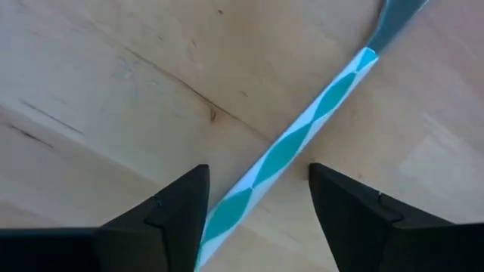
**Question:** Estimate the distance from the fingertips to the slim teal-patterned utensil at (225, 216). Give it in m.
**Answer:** About 0.026 meters from the slim teal-patterned utensil at (225, 216).

